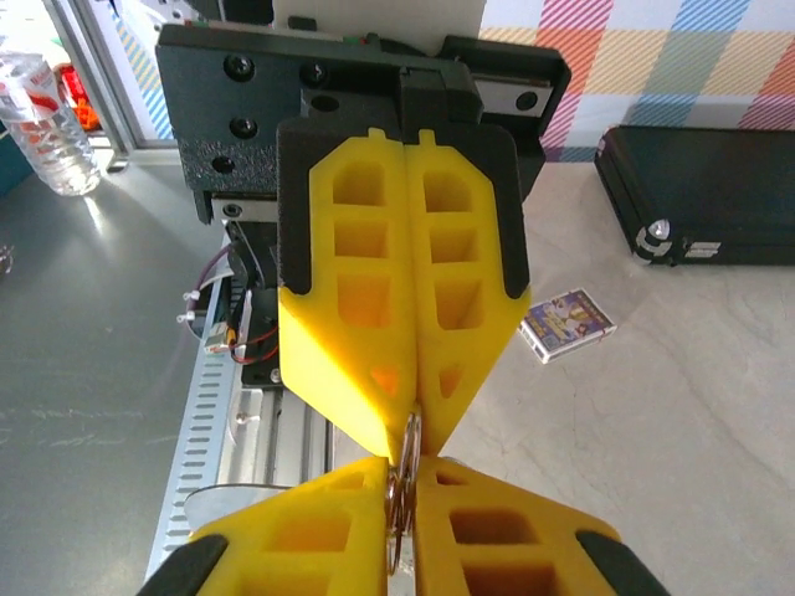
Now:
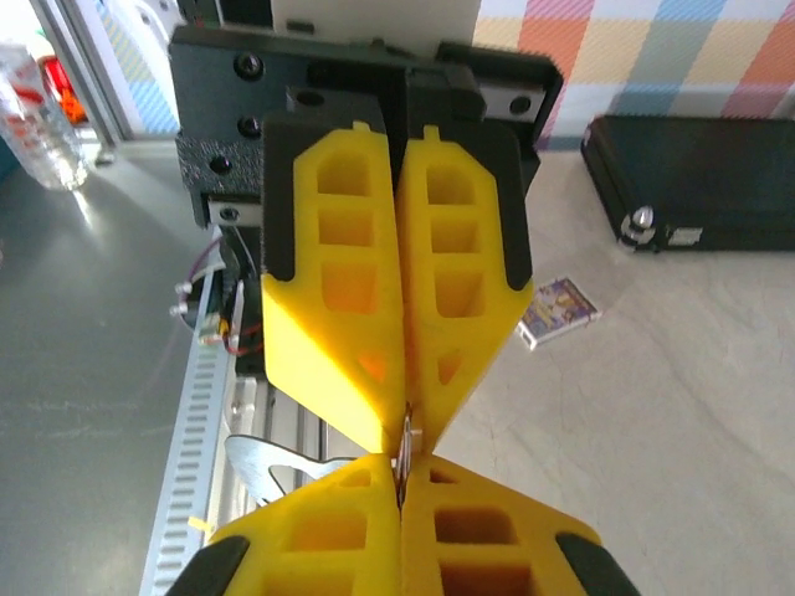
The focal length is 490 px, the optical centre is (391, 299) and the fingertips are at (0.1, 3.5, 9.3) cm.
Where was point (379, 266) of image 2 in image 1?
[393, 278]
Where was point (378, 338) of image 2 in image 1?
[390, 352]
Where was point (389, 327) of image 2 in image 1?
[401, 341]
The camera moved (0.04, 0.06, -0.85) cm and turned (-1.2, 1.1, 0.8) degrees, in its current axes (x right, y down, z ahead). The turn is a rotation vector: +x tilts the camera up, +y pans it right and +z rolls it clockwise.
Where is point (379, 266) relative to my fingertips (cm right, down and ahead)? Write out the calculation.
Match in image 1: (393, 278)
Lens distortion: small
Corrected for the turn = (393, 278) rotated by (1.2, -1.1, -0.8) degrees = (383, 268)
Parallax in x = 383 − 379 = 4 px, too small to triangulate
Depth by eye ≈ 9.2 cm
Right of the camera = (x − centre x) × depth / focal length = (379 − 391) × 9.2 / 490 = -0.2 cm
Down from the camera = (y − centre y) × depth / focal length = (266 − 299) × 9.2 / 490 = -0.6 cm
Offset = (right, down, depth) − fingertips = (-0.2, -0.6, 9.2) − (0.1, 3.5, 9.3) = (-0.3, -4.1, -0.1) cm
Between the fingers? no
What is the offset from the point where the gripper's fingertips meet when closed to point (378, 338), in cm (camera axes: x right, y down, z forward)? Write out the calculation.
Match in image 1: (390, 352)
Lens distortion: small
Corrected for the turn = (390, 352) rotated by (1.2, -1.1, -0.8) degrees = (381, 342)
Parallax in y = 342 − 338 = 4 px, too small to triangulate
Depth by eye ≈ 8.8 cm
Right of the camera = (x − centre x) × depth / focal length = (378 − 391) × 8.8 / 490 = -0.2 cm
Down from the camera = (y − centre y) × depth / focal length = (338 − 299) × 8.8 / 490 = 0.7 cm
Offset = (right, down, depth) − fingertips = (-0.2, 0.7, 8.8) − (0.1, 3.5, 9.3) = (-0.3, -2.8, -0.5) cm
Between the fingers? no
